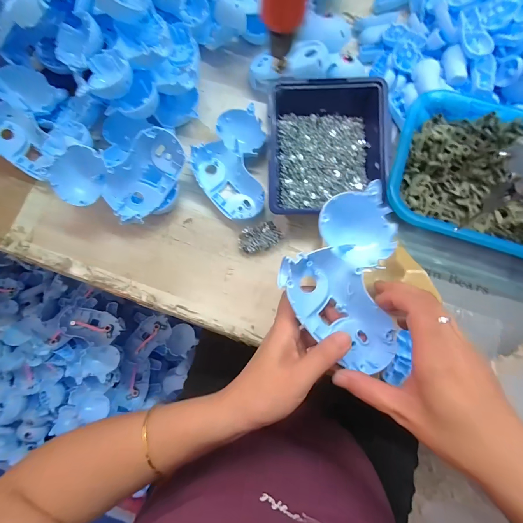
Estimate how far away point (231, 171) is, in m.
0.372
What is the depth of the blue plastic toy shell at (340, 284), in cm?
25.9
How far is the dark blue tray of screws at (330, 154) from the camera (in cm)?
36.2
